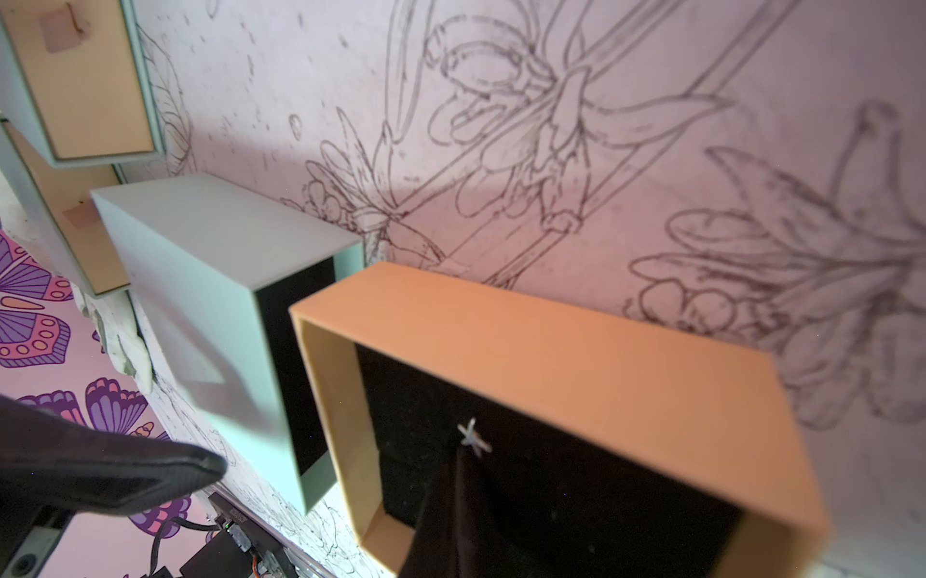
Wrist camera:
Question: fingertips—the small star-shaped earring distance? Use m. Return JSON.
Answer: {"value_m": 0.023}

